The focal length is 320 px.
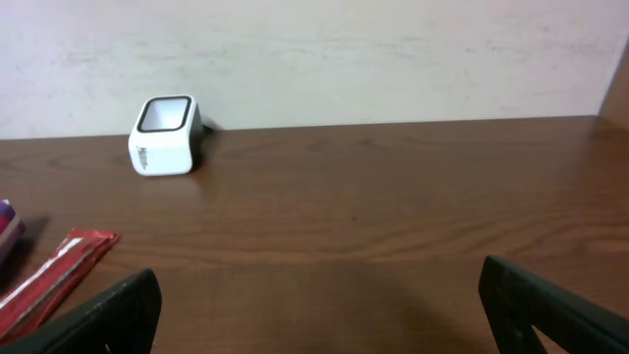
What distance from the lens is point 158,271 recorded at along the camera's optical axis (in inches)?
12.61

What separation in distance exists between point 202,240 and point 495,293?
1.060 feet

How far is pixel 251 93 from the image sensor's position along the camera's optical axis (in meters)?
0.584

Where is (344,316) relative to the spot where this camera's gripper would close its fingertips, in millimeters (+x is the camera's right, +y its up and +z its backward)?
(28, -84, -174)

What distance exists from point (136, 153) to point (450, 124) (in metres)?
0.540

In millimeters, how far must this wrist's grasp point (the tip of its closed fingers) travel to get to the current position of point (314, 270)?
226

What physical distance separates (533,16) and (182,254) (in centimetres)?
63.4

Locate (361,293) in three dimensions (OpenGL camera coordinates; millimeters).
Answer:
(45, -107, -288)

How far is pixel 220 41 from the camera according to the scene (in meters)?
0.538

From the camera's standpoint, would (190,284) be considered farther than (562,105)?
No

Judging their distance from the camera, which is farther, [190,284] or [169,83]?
[169,83]

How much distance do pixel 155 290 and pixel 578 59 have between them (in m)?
0.728

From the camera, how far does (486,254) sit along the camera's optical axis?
0.321 meters

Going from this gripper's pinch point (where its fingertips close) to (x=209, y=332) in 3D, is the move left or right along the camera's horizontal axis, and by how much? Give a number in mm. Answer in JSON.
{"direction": "left", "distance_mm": 84}

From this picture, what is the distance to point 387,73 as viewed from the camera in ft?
1.855

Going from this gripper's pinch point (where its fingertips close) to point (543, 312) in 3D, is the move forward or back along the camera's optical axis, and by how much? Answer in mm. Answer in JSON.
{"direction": "back", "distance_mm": 25}

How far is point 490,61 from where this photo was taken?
0.555 meters

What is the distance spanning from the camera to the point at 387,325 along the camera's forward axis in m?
0.260

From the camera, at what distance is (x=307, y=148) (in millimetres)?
538

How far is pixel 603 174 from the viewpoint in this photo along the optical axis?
435mm

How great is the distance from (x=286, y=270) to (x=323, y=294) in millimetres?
46

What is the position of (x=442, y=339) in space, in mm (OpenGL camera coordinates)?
(103, -129, -248)

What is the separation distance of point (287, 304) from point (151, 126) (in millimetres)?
349

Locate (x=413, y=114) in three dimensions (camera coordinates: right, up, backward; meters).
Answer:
(0.193, 0.116, -0.605)

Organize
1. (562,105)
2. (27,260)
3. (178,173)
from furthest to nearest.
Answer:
(562,105)
(178,173)
(27,260)

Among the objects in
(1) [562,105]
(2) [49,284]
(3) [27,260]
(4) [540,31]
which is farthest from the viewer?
(1) [562,105]

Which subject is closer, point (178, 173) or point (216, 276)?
point (216, 276)
